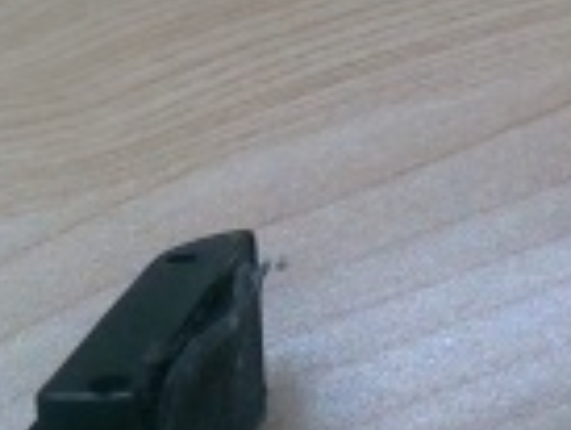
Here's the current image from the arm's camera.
Prompt: depth check: the surface at <277, 18> beyond the surface at <389, 269>?
A) No
B) Yes
Response: B) Yes

Prompt: Measure how far the surface at <389, 269> and the surface at <277, 18> are from each other.
A) 10cm
B) 2cm
C) 5cm
Response: C) 5cm

Prompt: What's the depth of the surface at <439, 177> in this frame?
A) 25cm
B) 12cm
Response: B) 12cm

Prompt: From this vantage point, how far off is the surface at <406, 386>?
A) 19cm
B) 57cm
C) 33cm
D) 11cm
Response: D) 11cm

Prompt: How far away does the surface at <102, 240> sit from the point where this was shot?
A) 48cm
B) 6cm
C) 12cm
D) 24cm
Response: C) 12cm

Prompt: Tell me the distance from the camera to the surface at <552, 285>.
A) 11cm
B) 19cm
C) 31cm
Response: A) 11cm

Prompt: Depth to the surface at <460, 373>, please.
A) 11cm
B) 6cm
Response: A) 11cm

Prompt: I'd like to know the distance between the surface at <102, 240> and the surface at <439, 177>.
A) 5cm
B) 2cm
C) 10cm
D) 1cm
Response: A) 5cm

